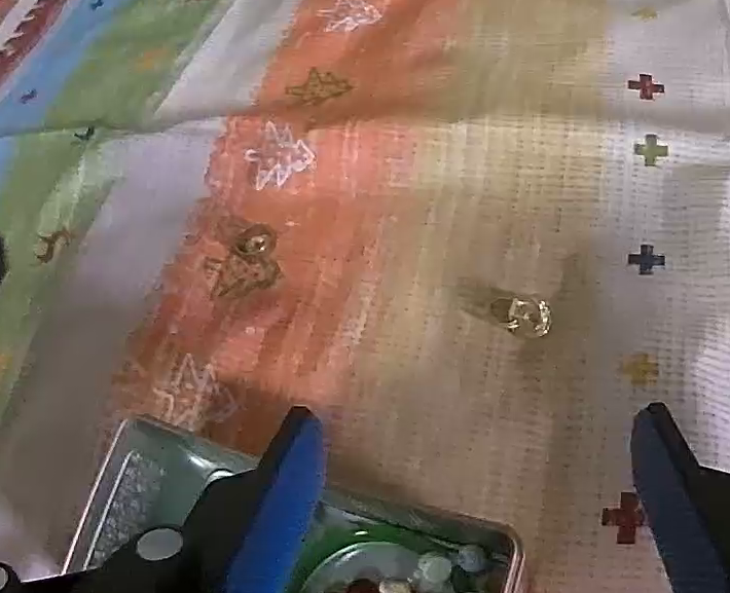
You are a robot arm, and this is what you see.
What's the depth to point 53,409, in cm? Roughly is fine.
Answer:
I'd estimate 29 cm.
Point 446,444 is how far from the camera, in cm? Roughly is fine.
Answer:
25 cm from the camera.
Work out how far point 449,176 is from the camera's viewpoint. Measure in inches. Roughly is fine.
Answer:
The depth is 12 in.
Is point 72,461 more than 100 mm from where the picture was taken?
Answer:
Yes
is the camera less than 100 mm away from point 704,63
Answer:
No
